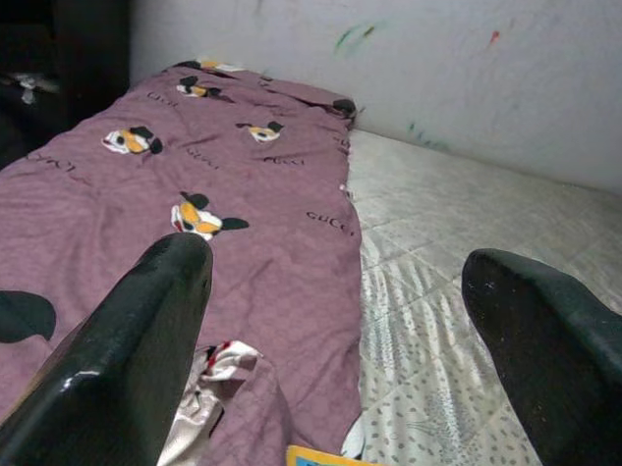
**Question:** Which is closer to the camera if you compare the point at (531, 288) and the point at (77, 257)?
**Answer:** The point at (531, 288), it seems.

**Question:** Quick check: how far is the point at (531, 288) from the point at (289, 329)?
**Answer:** 44 cm or so.

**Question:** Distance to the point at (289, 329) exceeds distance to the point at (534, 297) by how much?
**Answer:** Something like 43 cm.

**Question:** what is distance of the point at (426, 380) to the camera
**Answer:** The depth is 51 cm.

